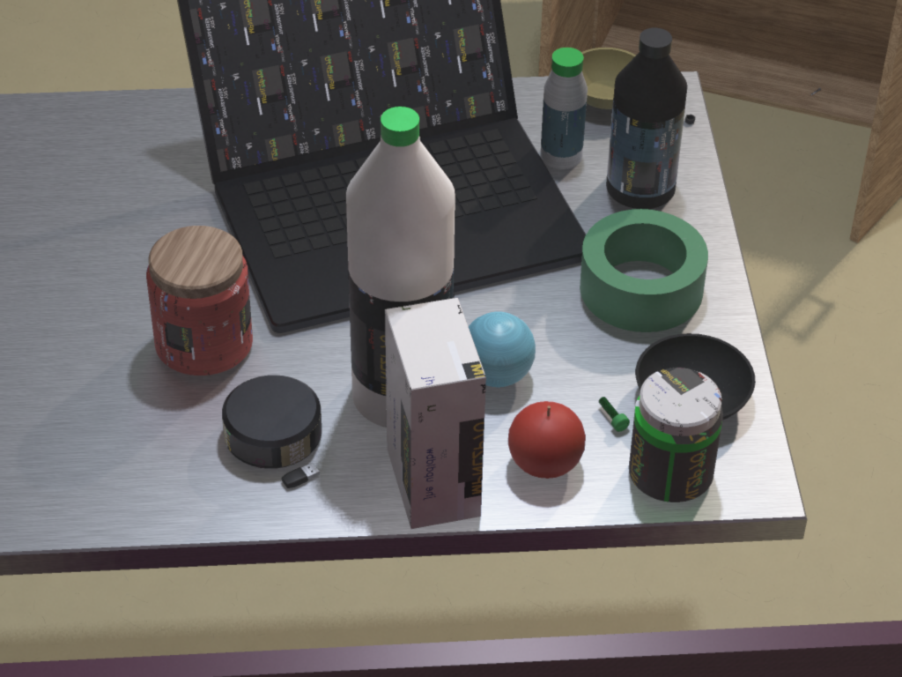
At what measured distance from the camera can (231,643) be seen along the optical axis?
8.651 ft

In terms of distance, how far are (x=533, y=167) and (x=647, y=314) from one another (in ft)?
0.780

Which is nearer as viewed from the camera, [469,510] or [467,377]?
[467,377]

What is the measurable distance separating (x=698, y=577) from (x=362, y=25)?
1.006 metres

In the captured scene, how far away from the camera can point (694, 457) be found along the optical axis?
1721 millimetres

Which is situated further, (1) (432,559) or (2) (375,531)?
(1) (432,559)

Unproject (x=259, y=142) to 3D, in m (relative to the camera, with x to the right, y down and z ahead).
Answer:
(-0.187, -0.191, 2.034)

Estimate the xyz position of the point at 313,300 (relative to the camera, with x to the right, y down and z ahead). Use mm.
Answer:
(-126, -35, 1917)

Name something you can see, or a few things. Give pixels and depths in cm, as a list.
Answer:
- ball [503,347]: 181.2 cm

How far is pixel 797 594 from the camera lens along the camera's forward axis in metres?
2.703

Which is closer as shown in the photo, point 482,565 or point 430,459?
point 430,459

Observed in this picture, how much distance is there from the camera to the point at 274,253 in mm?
1959

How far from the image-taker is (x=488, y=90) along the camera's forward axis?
2.091 meters

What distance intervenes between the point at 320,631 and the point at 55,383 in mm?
882

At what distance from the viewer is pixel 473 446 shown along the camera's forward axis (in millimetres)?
1687

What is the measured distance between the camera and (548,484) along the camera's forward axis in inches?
70.04

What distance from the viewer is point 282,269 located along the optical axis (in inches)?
76.60

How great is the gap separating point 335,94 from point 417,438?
50.4 cm
